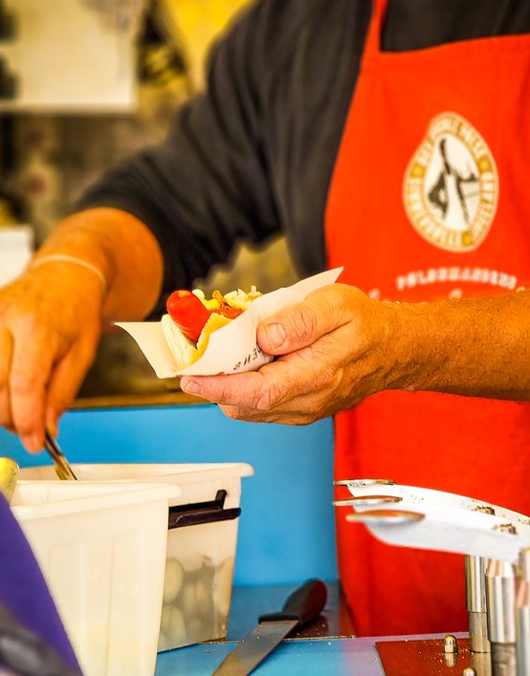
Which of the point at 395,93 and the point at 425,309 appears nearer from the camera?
the point at 425,309

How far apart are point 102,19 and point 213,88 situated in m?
1.89

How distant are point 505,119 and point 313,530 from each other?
75cm

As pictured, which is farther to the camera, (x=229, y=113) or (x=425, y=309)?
(x=229, y=113)

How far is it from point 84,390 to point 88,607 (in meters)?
2.98

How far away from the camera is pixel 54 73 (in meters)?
3.95

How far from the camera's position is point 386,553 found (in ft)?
5.62

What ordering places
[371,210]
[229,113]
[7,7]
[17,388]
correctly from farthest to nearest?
[7,7], [229,113], [371,210], [17,388]

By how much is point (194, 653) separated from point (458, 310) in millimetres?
523

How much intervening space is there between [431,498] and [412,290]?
83cm

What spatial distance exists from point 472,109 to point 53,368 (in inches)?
31.9

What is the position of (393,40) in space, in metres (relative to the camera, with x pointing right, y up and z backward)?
(0.23, 0.53, -1.93)

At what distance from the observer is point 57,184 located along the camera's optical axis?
13.4 ft

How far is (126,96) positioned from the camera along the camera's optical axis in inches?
155

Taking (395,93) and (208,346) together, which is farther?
(395,93)

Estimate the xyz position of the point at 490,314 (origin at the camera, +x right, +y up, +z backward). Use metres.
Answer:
(0.29, 0.03, -1.36)

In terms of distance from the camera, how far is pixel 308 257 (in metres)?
2.05

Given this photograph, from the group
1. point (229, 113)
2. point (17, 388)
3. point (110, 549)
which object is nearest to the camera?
point (110, 549)

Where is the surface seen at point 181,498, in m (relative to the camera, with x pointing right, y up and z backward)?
(-0.10, -0.19, -1.25)

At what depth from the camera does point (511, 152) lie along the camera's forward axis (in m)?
1.76

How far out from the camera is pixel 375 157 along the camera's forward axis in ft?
6.18

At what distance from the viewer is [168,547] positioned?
48.3 inches

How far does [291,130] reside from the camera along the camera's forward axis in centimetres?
205
